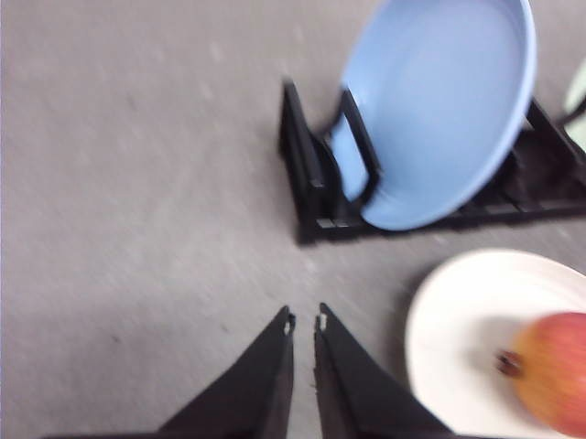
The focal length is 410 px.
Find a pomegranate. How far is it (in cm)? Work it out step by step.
Pixel: (554, 373)
Edge pixels: (541, 317), (541, 421)
Size in the image = 421 - 317 = 104 px
Physical size: about 6.5 cm
Distance from the camera = focal length * physical size / size in the image = 410 * 6.5 / 104 = 25.6 cm
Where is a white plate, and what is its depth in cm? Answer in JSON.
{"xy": [458, 315], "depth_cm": 33.1}
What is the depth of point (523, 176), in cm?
39.0
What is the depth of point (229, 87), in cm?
47.7
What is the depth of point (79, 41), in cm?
49.1
